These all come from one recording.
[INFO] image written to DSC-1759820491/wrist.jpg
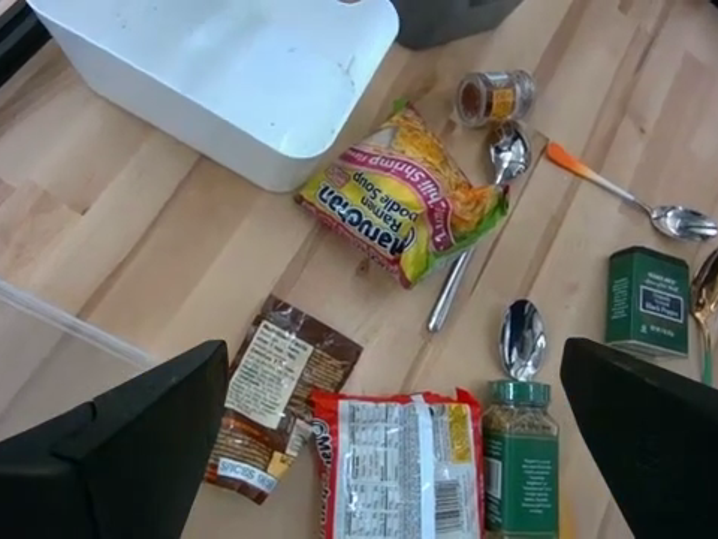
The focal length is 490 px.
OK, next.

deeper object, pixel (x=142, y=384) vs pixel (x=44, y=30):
pixel (x=44, y=30)
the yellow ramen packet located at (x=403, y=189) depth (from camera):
0.32m
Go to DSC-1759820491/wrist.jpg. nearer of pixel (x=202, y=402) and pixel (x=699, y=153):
pixel (x=202, y=402)
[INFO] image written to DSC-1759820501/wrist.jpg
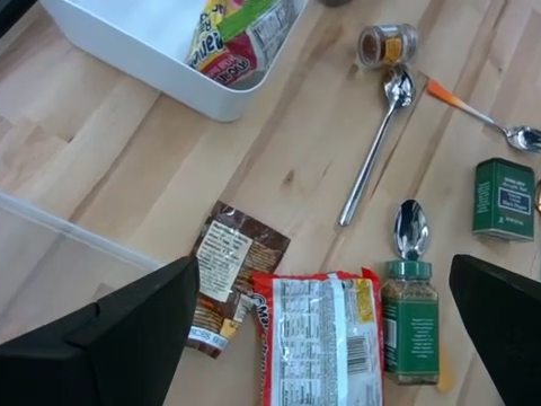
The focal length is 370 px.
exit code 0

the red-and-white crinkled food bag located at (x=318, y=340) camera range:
0.30m
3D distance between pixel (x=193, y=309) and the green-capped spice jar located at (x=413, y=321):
0.27m
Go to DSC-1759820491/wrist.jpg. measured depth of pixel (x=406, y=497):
0.30m
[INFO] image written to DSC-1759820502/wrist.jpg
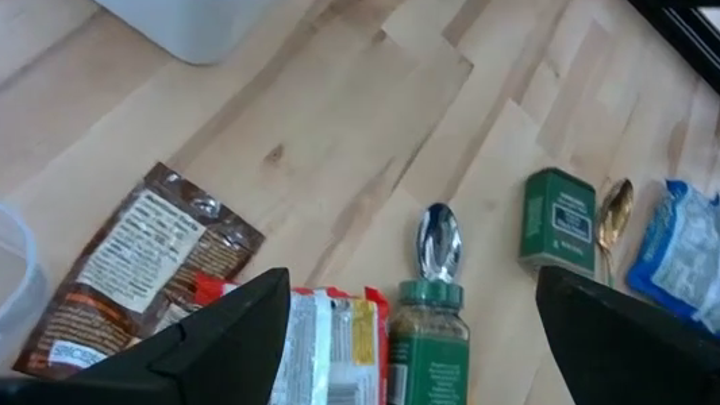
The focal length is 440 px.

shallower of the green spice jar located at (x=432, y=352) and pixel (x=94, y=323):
pixel (x=94, y=323)
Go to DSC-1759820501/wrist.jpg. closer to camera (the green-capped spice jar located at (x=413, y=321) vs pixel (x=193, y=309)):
pixel (x=193, y=309)
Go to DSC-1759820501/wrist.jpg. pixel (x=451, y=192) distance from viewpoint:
0.39m
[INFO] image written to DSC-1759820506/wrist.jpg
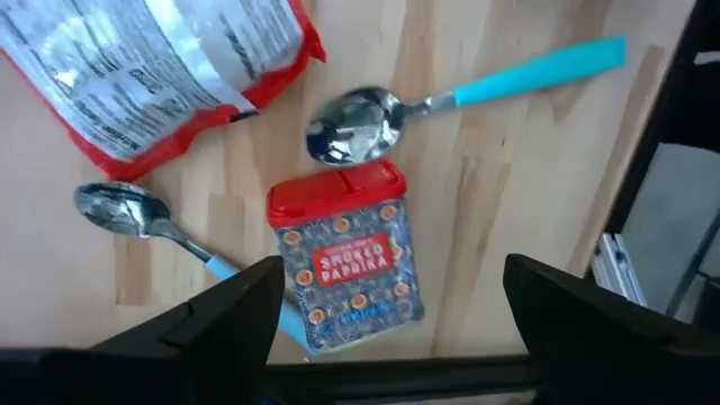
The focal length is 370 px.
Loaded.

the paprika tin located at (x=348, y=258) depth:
0.17m
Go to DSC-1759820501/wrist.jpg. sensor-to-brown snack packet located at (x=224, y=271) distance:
0.32m
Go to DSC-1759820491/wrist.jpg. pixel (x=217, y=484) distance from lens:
0.28m
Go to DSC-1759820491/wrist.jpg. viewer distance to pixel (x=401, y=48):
0.42m
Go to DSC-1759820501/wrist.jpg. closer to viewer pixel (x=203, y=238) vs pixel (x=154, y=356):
pixel (x=154, y=356)
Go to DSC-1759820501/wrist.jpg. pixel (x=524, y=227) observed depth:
0.37m
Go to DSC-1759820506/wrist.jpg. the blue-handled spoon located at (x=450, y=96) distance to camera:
0.20m
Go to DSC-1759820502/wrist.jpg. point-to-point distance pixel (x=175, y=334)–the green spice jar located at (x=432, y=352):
0.21m
